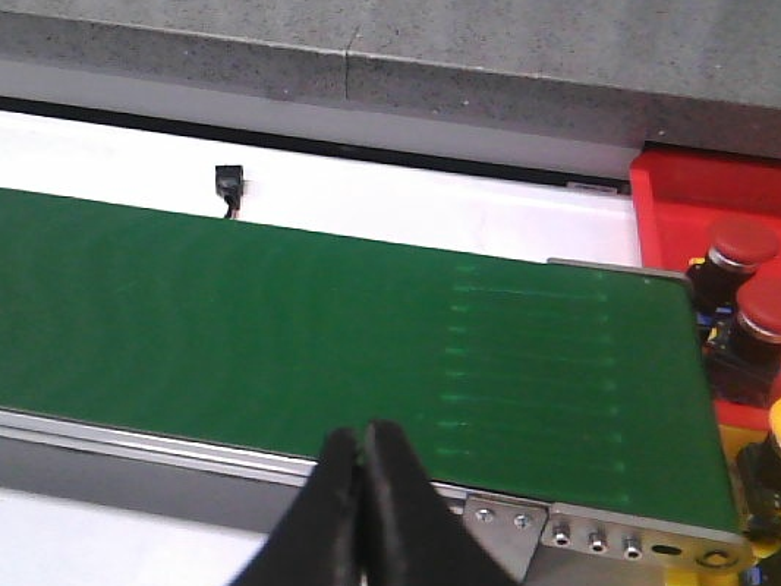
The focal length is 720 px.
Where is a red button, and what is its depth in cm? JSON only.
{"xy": [746, 242], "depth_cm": 40.5}
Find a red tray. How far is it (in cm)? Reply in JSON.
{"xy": [683, 191], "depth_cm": 54.4}
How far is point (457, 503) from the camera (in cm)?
30.4
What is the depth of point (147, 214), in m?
0.420
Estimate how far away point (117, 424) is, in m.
0.318
